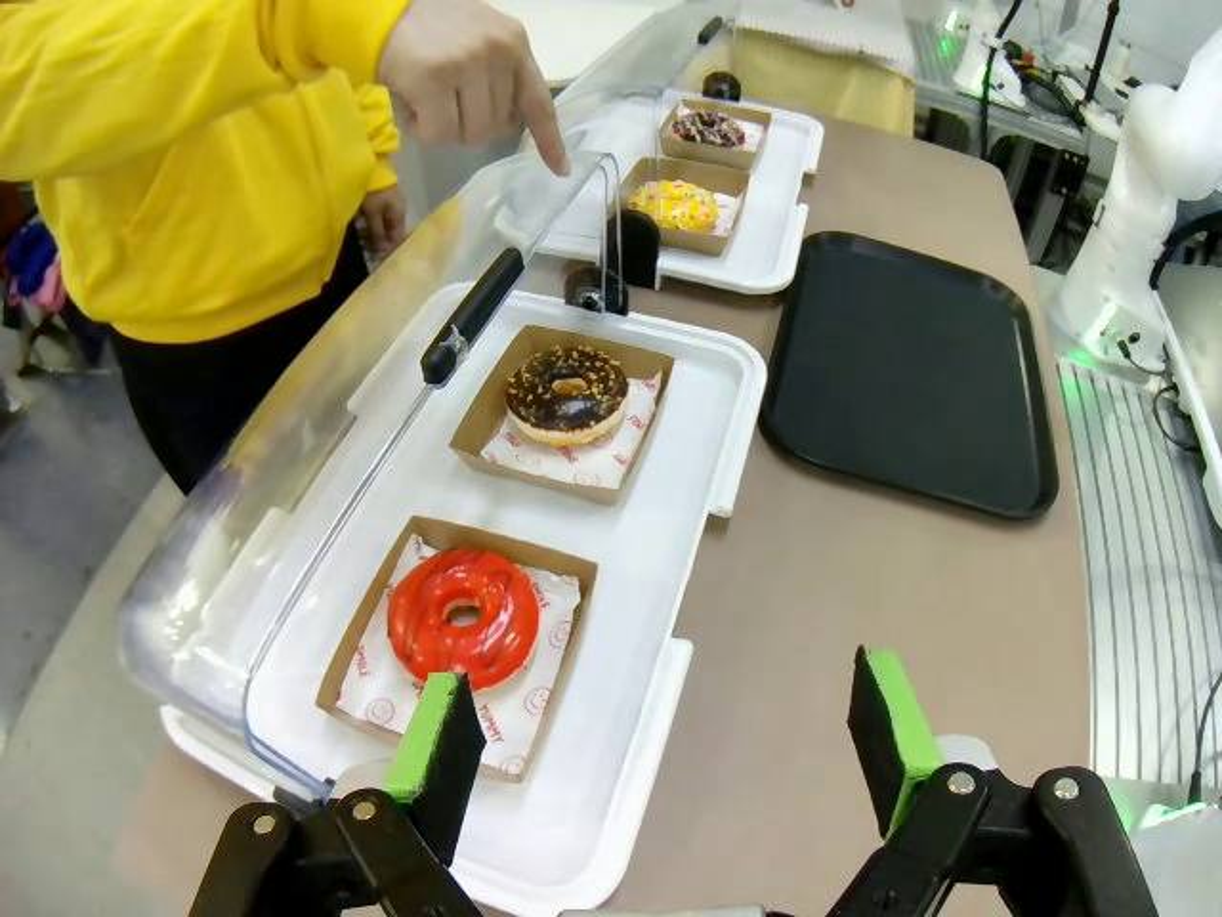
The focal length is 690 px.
Vertical direction in the photo, the small cardboard tray at (x=642, y=363) to the red donut at (x=489, y=648): down.
As the camera sees it, getting the small cardboard tray at (x=642, y=363) to the white tray at (x=757, y=262) takes a move of 123 mm to the right, 124 mm up and 114 mm forward.
In image terms, the vertical direction the red donut at (x=489, y=648) must move to reach the black tray at (x=905, y=386) is up.
Pushing the small cardboard tray at (x=642, y=363) to the red donut at (x=489, y=648) moves it, in depth from the camera, closer
Since the chocolate crumb-topped donut at (x=566, y=396) won't move, the black tray at (x=905, y=386) must go to the left in the image to meet it.
Considering only the image's vertical axis, the way the red donut at (x=489, y=648) lies from the chocolate crumb-topped donut at (x=566, y=396) is down.
Relative to the black tray at (x=905, y=386), the red donut at (x=489, y=648) is on the left in the image.
